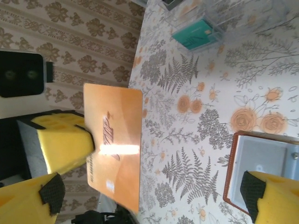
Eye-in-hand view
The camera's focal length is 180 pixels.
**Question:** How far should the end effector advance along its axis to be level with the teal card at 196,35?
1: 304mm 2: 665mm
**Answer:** 1

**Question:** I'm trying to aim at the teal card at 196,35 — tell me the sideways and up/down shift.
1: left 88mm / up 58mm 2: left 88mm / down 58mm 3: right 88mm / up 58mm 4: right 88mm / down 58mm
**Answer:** 3

